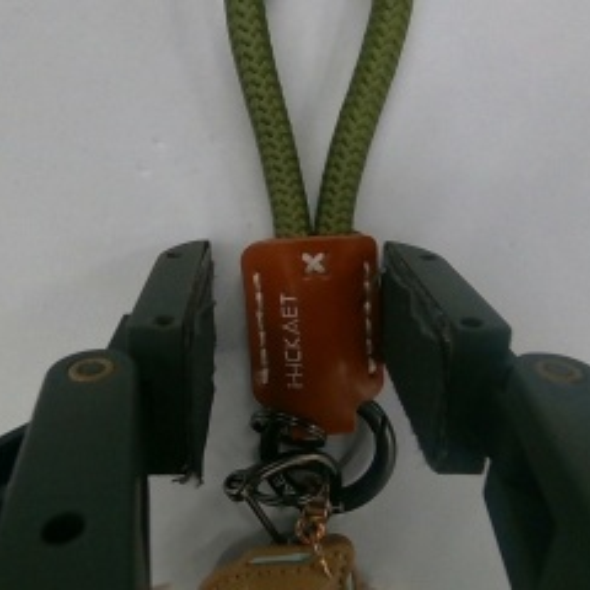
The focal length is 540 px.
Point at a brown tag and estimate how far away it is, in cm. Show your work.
Pixel: (308, 276)
Edges: (308, 239), (318, 423)
Apparent size = √((318 - 308)² + (423 - 239)²) = 184 px
Actual size ≈ 3.6 cm
Distance from the camera = focal length × actual size / apparent size = 540 × 3.6 / 184 = 10.6 cm
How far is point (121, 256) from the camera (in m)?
0.11
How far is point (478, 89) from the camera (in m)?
0.10
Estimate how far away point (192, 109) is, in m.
0.10
